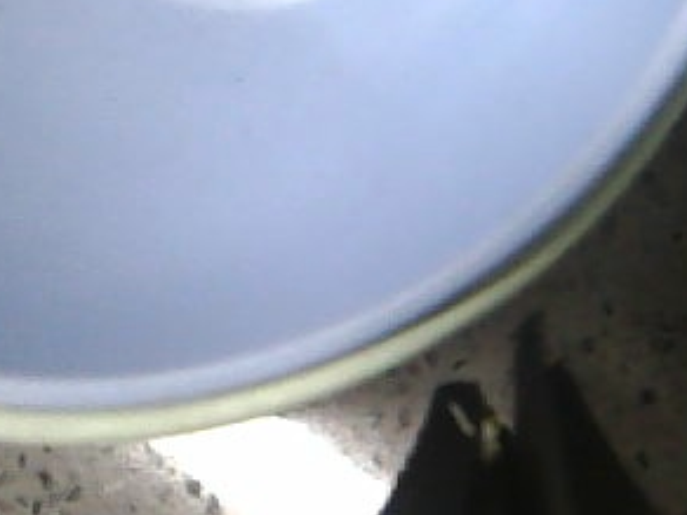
Operator: Can you see whether the spot at (29,478) or the spot at (217,149) is farther from the camera?
(A) the spot at (29,478)
(B) the spot at (217,149)
Robot: A
Operator: Can you see whether the spot at (92,27) or the spot at (147,396) is farther from the camera?
(A) the spot at (92,27)
(B) the spot at (147,396)
Robot: A
Operator: Compute the depth of the spot at (321,372) in camera coordinates.
(A) 5 cm
(B) 10 cm
(C) 21 cm
Robot: B
Operator: Let me know the depth of the spot at (502,509).
(A) 4 cm
(B) 6 cm
(C) 9 cm
Robot: C
Operator: How far is the spot at (147,396) away from the spot at (502,509)?
(A) 32 cm
(B) 15 cm
(C) 3 cm
(D) 7 cm
Robot: C
Operator: how far the spot at (321,372) from the spot at (601,114)
(A) 5 cm
(B) 3 cm
Robot: B
Operator: If I'm looking through this camera, how far away is the spot at (601,114)?
(A) 10 cm
(B) 22 cm
Robot: A
